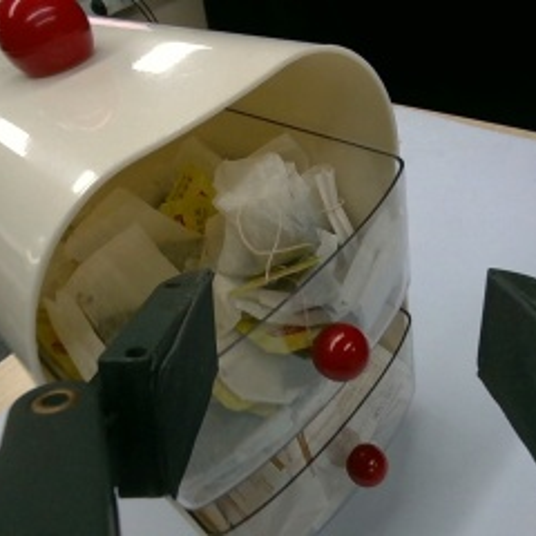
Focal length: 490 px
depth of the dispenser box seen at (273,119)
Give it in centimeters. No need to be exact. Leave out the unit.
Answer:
18
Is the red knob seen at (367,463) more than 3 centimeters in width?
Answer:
no
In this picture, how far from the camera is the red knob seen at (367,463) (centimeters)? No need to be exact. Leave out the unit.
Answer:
20
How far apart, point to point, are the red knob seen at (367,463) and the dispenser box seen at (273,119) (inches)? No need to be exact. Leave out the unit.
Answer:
6
